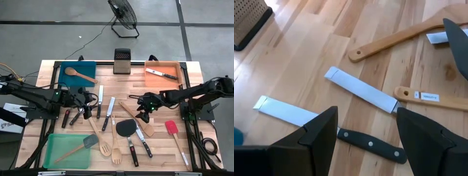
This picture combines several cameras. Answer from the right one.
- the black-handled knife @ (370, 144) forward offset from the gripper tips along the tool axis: 8.3 centimetres
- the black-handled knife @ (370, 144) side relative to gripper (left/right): right
